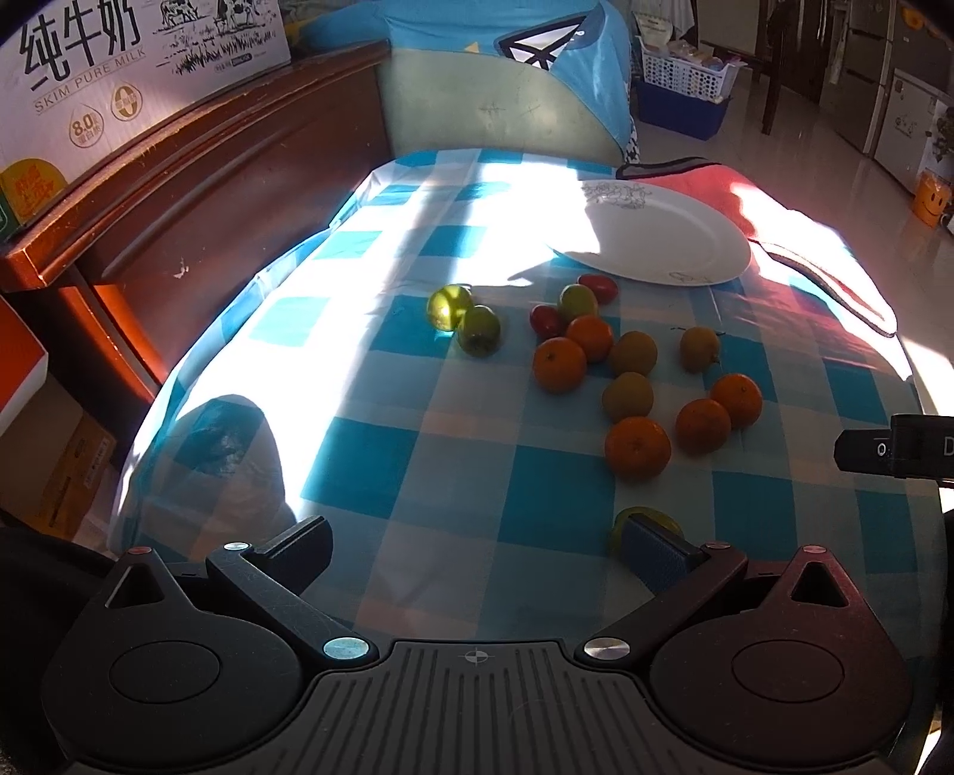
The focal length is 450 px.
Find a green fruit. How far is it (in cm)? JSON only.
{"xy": [448, 302], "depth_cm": 28.6}
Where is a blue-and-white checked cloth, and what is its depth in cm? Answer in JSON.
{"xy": [468, 496], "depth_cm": 23.0}
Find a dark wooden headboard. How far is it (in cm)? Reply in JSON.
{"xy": [130, 267], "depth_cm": 21.4}
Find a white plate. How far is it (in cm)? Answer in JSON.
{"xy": [631, 229], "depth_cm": 37.4}
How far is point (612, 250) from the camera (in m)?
0.348
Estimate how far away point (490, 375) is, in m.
0.279
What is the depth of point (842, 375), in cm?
26.0
